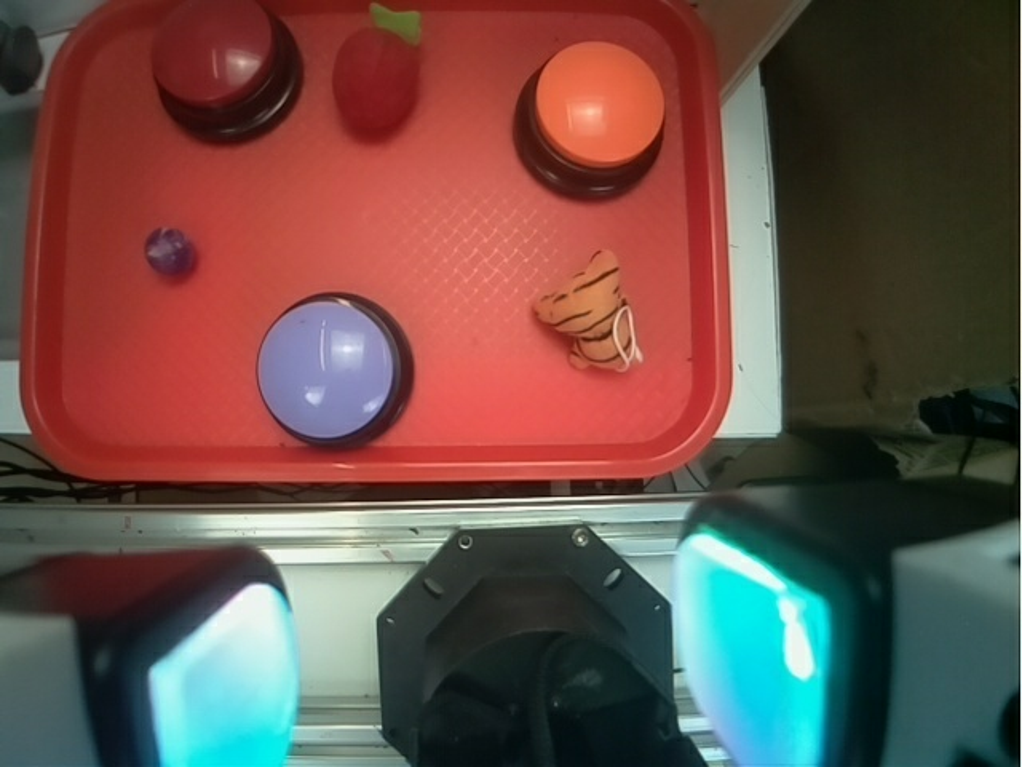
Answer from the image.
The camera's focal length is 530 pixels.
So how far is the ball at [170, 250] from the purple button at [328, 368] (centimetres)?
11.2 cm
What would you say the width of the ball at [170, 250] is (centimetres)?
2.7 cm
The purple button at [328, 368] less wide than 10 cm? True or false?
true
